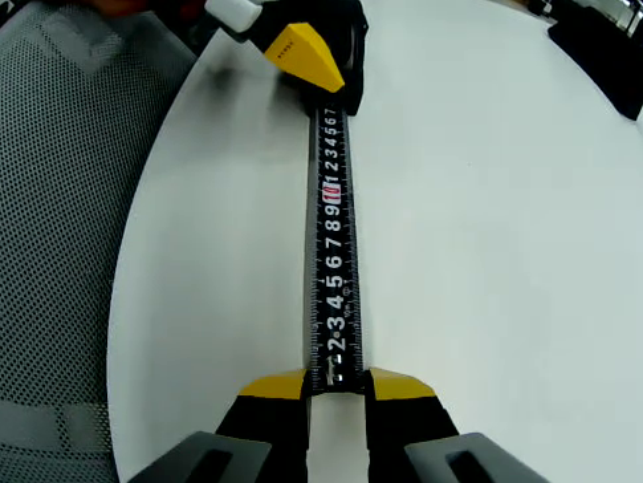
Q: What is the Euclidean distance between pixel [195, 366] and pixel [135, 155]? I need it in meters.
A: 0.189 meters
Q: Is pixel [195, 366] nearer the camera than pixel [126, 260], or is it the reverse?
A: pixel [195, 366]
Q: Estimate the camera's range to pixel [314, 438]. I need it in meters.
A: 0.114 meters
Q: Compute the norm of the vector from pixel [126, 260] to pixel [512, 320]. I need it in meters.
A: 0.242 meters
Q: Could you check which is nearer to the camera, pixel [257, 93] or pixel [507, 242]?
A: pixel [507, 242]
Q: Estimate the camera's range to pixel [512, 320]. I need it in meters.
A: 0.129 meters
Q: depth of pixel [135, 155]
I need it in meters.
A: 0.204 meters
